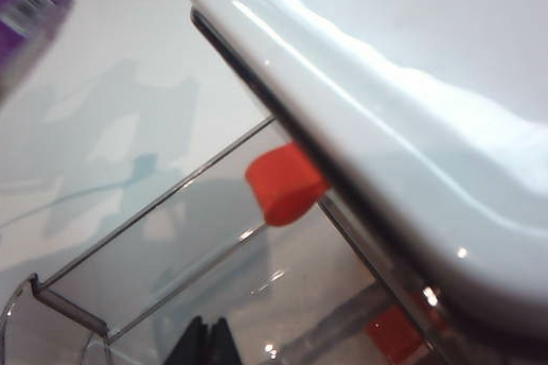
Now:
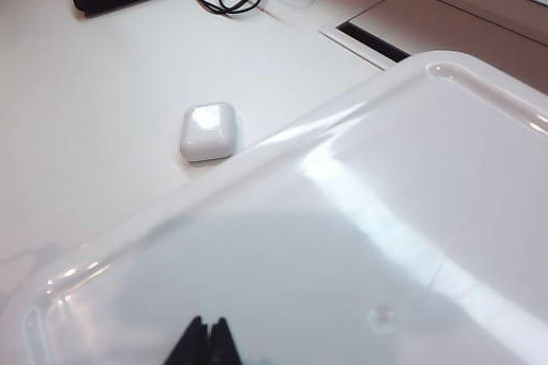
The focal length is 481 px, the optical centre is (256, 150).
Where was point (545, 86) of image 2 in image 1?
out of view
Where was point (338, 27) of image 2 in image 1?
out of view
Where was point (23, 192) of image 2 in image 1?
[180, 72]
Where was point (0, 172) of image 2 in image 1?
[157, 62]
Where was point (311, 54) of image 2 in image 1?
out of view
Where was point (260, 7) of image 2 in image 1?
out of view
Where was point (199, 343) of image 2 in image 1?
on the gripper
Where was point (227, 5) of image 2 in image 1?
out of view
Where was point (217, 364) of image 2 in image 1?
on the gripper
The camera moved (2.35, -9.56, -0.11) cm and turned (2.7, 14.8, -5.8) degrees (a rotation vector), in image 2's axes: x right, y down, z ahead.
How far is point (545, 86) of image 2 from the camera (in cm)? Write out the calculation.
In image 1: out of view, so can't triangulate
Estimated depth: about 36.4 cm
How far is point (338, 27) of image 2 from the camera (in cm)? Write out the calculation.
In image 1: out of view, so can't triangulate
Estimated depth: about 46.7 cm
